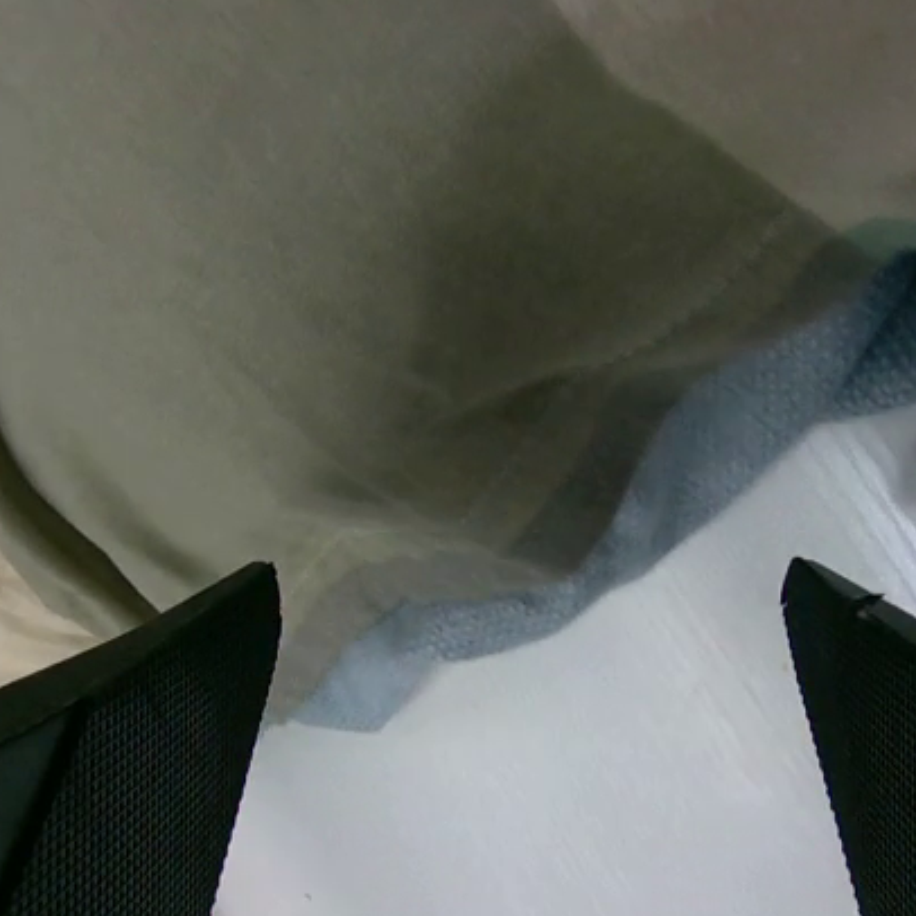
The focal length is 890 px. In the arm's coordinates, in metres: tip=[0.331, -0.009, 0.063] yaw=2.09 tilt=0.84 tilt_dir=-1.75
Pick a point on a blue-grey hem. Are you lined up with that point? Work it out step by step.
Blue-grey hem: pixel (725, 463)
Where the gripper would land if lowered vertically: (528, 585)
Offset right in the picture ~ 0.018 m
Offset up in the picture ~ 0.017 m
Picture right, in the arm's axes = (cos(yaw), sin(yaw)) = (cos(2.09), sin(2.09)) = (-0.496, 0.868)
Picture up, in the arm's axes = (-sin(yaw), cos(yaw)) = (-0.868, -0.496)
Move = offset right * picture right + offset up * picture up = 0.018 * (-0.496, 0.868) + 0.017 * (-0.868, -0.496) = (-0.024, 0.007) m
New position = tip + move = (0.331, -0.009) + (-0.024, 0.007) = (0.307, -0.002) m
Length of the move = sqrt((-0.024)**2 + 0.007**2) = 0.025 m
Lined up (within 0.02 m)? 0.025 >= 0.02, so no
